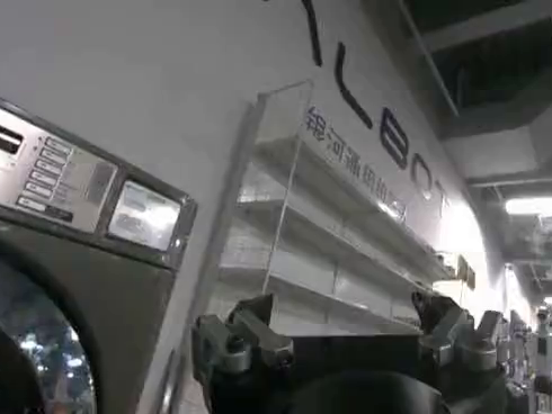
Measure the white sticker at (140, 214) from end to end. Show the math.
True span ≈ 9.8 cm
Edges: (117, 206), (174, 227)
Span in the image = √((174 − 117)² + (227 − 206)²) = 61 px
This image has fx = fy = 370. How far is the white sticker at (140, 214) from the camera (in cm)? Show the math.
Distance = focal length × true span / span in the image = 370 × 9.8 / 61 = 59.4 cm
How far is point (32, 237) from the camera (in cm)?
45.5
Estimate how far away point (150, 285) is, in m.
0.590
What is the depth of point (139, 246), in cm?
57.5
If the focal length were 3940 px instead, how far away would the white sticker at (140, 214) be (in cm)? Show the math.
Distance = focal length × true span / span in the image = 3940 × 9.8 / 61 = 633.0 cm
